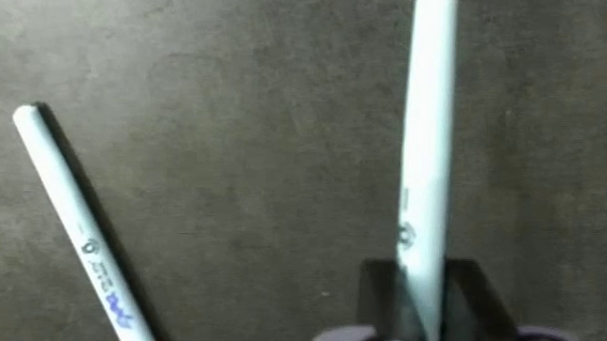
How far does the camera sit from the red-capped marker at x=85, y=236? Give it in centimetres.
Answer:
roughly 26.5 centimetres
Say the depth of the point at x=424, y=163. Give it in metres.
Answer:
roughly 0.163 metres
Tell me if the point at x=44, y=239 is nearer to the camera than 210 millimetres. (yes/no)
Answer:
no
